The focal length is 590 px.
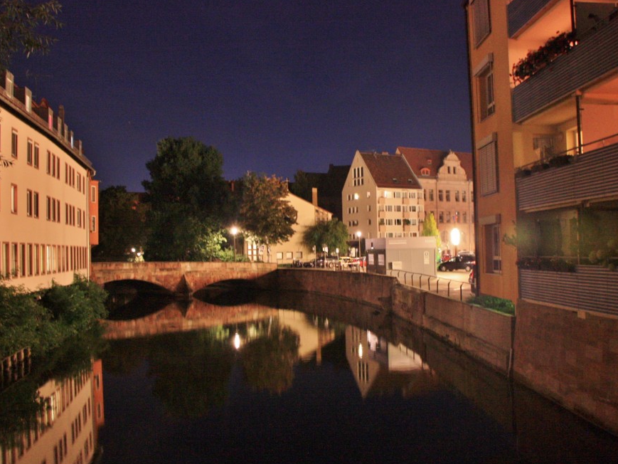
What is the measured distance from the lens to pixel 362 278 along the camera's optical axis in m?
38.2

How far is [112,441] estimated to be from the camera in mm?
13656

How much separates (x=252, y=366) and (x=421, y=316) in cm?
830

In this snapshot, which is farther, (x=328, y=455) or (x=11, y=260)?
(x=11, y=260)

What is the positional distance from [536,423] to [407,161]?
5966cm

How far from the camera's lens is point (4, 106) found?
70.2ft

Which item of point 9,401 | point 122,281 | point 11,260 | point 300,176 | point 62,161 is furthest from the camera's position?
point 300,176

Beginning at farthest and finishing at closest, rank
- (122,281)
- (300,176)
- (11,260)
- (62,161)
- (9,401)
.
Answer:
1. (300,176)
2. (122,281)
3. (62,161)
4. (11,260)
5. (9,401)

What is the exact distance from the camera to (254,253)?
61950 mm

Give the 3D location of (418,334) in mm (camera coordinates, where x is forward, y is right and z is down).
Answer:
(25397, 4773, 4448)

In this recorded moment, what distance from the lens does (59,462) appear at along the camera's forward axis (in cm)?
1221

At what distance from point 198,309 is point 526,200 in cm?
3052

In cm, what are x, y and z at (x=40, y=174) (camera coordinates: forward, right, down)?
(2574, -1162, -247)

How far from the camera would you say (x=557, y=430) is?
11619 millimetres

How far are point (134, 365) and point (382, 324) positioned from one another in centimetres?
1299

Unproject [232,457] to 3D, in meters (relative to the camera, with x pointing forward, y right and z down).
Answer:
(12.06, -1.57, 4.63)

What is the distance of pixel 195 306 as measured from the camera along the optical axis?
42.9m

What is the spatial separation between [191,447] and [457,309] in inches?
425

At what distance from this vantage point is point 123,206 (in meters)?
57.9

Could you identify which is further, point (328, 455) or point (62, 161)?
point (62, 161)

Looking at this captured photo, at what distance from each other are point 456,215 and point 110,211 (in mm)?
38865

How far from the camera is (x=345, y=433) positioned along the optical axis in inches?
538

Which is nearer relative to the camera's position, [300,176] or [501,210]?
[501,210]
